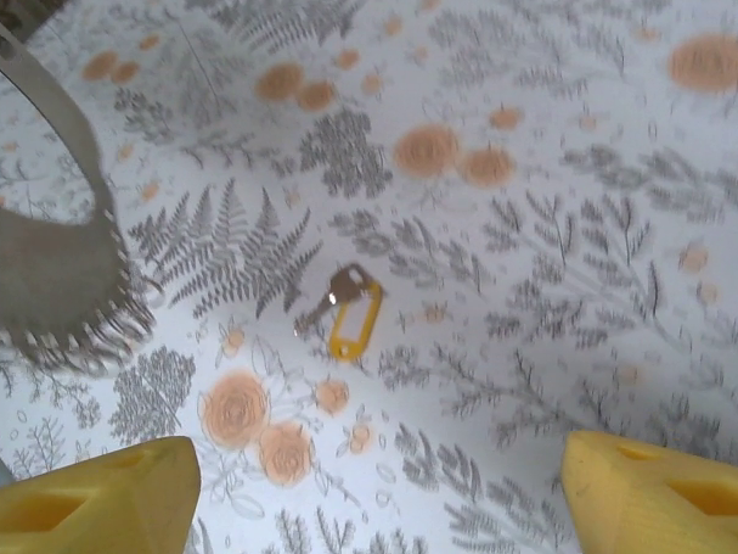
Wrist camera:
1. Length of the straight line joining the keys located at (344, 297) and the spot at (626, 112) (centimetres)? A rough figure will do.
20 centimetres.
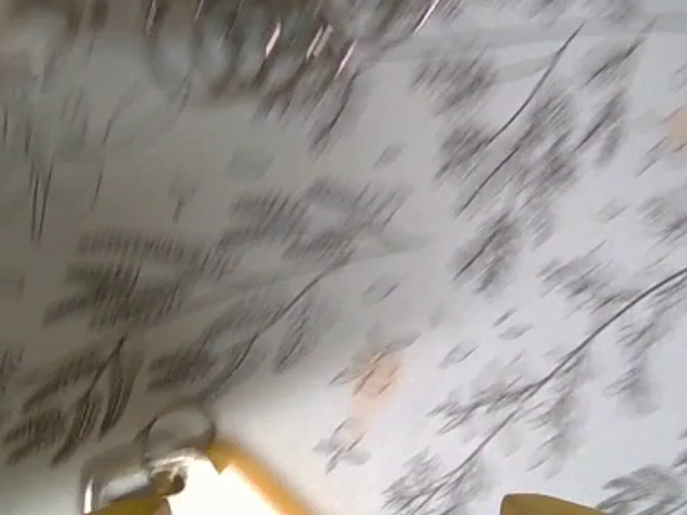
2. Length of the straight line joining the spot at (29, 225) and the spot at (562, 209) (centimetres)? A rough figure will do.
11 centimetres.
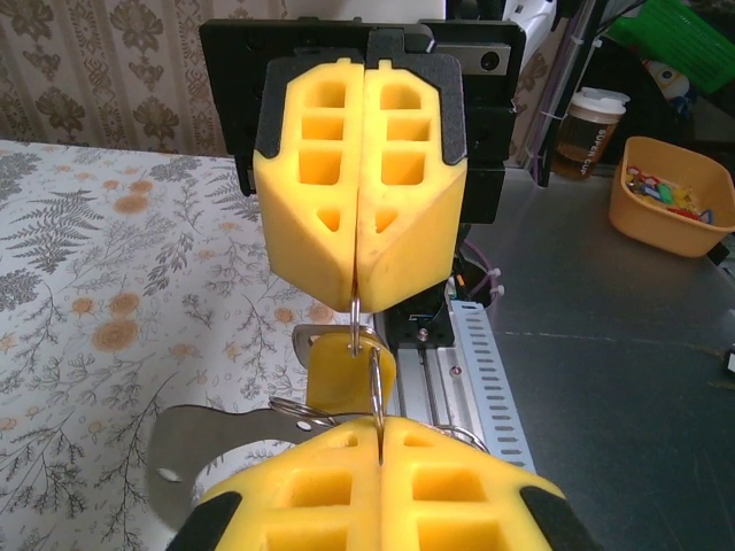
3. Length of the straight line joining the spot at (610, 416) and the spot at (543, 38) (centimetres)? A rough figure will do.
38 centimetres.
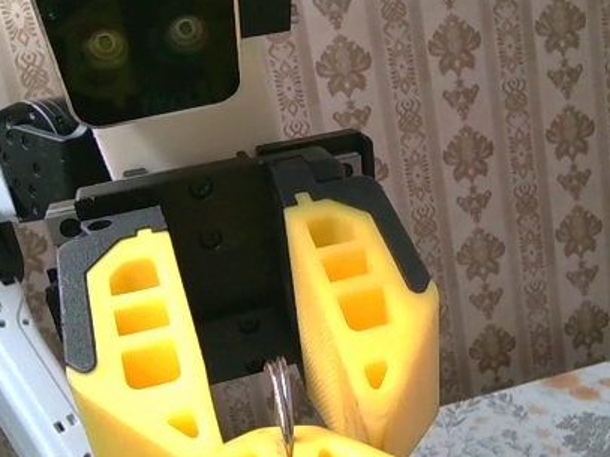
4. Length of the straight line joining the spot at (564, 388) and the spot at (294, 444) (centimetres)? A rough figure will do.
73 centimetres.
